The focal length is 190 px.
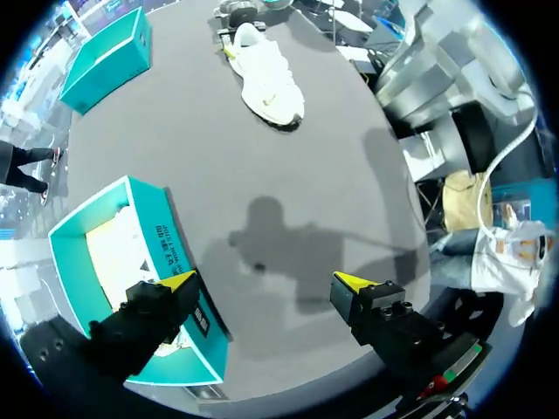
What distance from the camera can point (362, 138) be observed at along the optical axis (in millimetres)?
409

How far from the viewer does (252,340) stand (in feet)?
1.135

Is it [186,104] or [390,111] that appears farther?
[390,111]

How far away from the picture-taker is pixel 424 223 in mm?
427

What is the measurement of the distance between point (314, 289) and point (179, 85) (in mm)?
595

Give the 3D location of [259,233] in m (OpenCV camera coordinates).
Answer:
(-0.027, 0.048, 0.363)

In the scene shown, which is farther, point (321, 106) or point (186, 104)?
point (321, 106)

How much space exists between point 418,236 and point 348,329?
1.095 ft

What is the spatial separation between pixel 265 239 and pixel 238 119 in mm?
267

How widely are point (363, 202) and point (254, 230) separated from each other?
258 millimetres

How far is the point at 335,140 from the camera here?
39.7 centimetres

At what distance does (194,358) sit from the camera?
10.91 inches

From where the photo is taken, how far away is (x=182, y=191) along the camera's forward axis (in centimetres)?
34.6

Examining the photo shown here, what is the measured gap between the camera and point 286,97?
348 millimetres

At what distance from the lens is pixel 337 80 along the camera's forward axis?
413 millimetres

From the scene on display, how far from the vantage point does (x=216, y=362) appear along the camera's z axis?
21.9cm

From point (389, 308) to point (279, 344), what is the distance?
40.6 cm

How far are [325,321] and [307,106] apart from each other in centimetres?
52.0

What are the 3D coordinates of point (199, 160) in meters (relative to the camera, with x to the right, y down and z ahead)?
(-0.154, -0.102, 0.354)

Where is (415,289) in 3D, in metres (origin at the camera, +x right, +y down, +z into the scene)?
(0.449, 0.255, 0.415)

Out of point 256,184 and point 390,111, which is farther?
point 390,111
